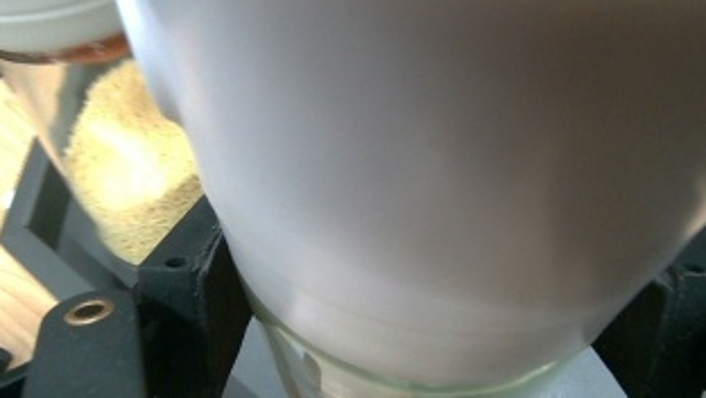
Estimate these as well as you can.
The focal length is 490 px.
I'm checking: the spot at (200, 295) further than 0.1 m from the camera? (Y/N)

N

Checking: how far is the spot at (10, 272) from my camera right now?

34 cm

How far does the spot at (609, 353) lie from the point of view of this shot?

8 cm

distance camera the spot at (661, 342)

7 cm

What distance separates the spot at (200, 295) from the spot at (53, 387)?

2 cm

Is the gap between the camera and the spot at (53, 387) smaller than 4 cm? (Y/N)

N

